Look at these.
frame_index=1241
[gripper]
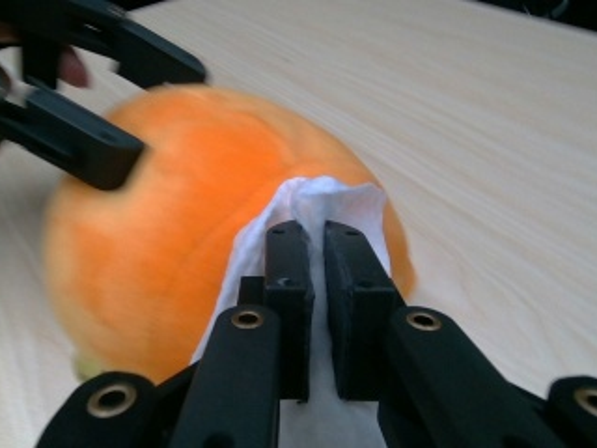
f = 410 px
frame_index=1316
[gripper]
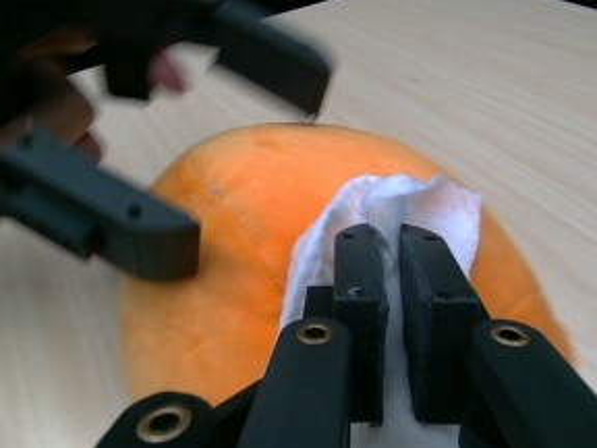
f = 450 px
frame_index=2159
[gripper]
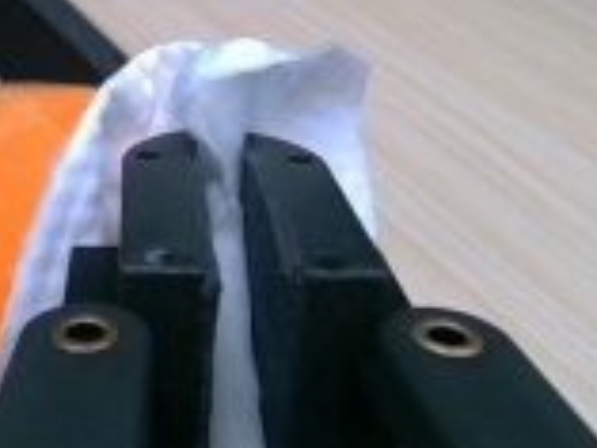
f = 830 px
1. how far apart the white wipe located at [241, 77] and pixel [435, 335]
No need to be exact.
roughly 53 millimeters
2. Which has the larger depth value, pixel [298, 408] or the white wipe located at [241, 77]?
the white wipe located at [241, 77]
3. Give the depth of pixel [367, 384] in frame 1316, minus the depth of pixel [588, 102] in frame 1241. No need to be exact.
-253 millimeters
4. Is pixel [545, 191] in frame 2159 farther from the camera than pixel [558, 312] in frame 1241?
yes
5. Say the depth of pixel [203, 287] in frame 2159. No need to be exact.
roughly 74 millimeters
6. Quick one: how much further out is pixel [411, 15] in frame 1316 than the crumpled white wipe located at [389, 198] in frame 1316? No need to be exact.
roughly 386 millimeters
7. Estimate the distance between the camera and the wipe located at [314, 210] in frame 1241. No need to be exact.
roughly 112 millimeters
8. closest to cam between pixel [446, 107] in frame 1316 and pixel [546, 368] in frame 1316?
pixel [546, 368] in frame 1316
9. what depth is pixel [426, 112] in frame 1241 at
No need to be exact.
roughly 317 millimeters
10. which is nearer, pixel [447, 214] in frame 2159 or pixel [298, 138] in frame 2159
pixel [298, 138] in frame 2159
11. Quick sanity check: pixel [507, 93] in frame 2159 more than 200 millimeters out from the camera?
yes
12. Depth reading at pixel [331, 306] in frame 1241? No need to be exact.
roughly 87 millimeters
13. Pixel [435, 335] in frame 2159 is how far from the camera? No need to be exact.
roughly 72 millimeters
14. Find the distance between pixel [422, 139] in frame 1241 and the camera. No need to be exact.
roughly 292 millimeters
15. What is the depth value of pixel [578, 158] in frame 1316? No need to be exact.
roughly 274 millimeters
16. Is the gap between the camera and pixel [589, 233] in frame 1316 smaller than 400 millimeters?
yes
